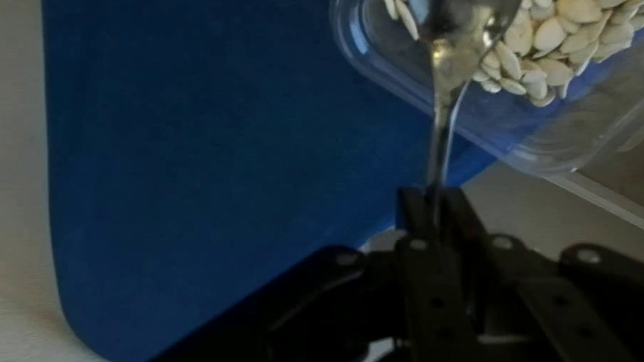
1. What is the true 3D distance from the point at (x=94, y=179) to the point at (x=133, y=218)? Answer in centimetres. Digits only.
4.3
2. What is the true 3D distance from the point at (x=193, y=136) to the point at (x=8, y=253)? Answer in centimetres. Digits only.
35.5
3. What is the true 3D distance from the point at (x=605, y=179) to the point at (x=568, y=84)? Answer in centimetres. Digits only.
128.4
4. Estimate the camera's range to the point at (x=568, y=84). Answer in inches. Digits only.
9.7
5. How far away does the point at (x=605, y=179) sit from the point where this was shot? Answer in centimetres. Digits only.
136.2
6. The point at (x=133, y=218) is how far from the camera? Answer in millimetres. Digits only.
420
